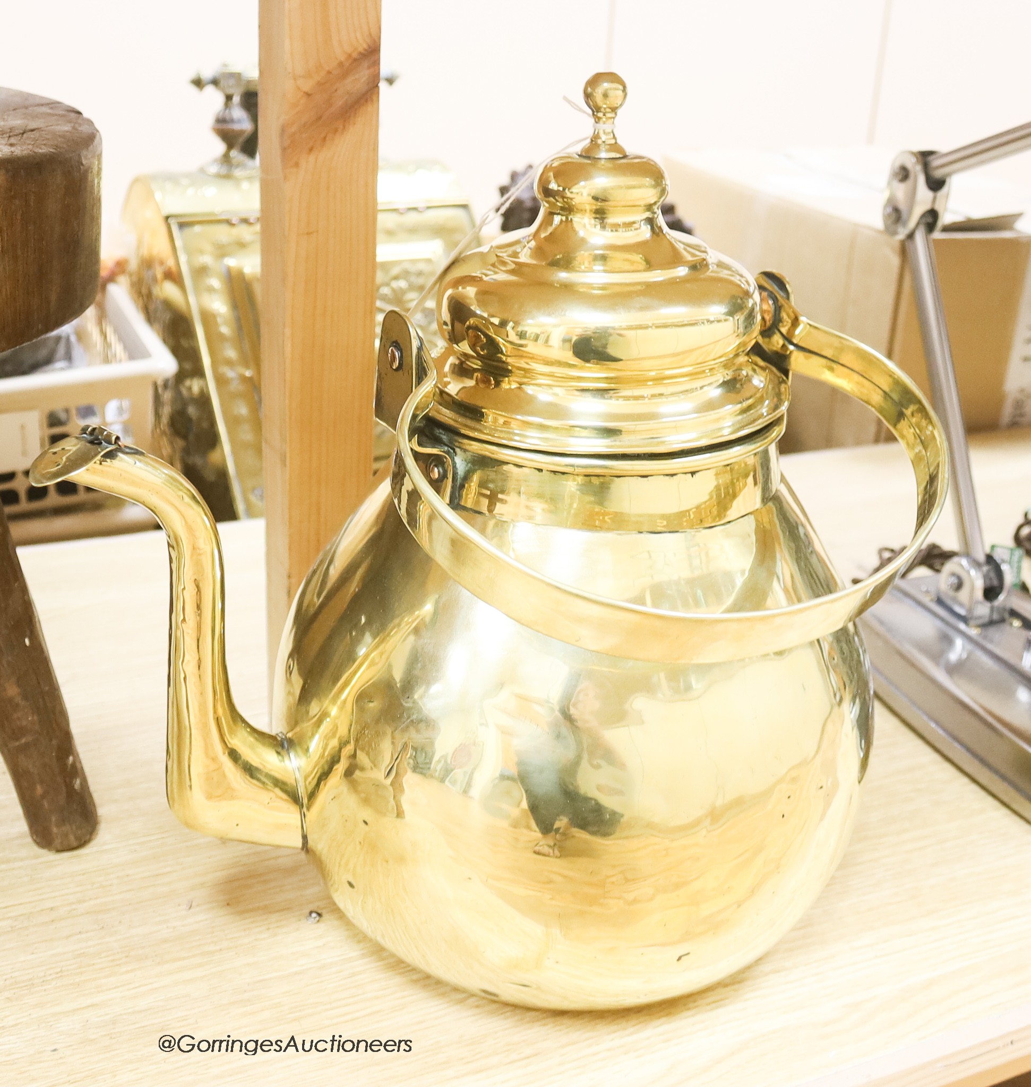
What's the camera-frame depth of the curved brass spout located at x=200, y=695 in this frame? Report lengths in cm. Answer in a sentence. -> Along the camera's viewing axis, the curved brass spout located at x=200, y=695 is 78.5 centimeters out.
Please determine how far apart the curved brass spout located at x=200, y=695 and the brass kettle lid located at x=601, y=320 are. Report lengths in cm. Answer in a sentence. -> The straight-line distance between the curved brass spout located at x=200, y=695 and the brass kettle lid located at x=601, y=320 is 24.5 centimeters.
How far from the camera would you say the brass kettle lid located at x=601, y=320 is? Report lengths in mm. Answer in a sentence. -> The brass kettle lid located at x=601, y=320 is at a depth of 739 millimeters.
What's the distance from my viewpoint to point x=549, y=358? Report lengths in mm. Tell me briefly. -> Point x=549, y=358 has a depth from the camera of 746 millimeters.
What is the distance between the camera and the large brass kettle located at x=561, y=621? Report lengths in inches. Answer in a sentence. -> In this image, the depth of the large brass kettle located at x=561, y=621 is roughly 27.6 inches.
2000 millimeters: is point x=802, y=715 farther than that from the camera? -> no
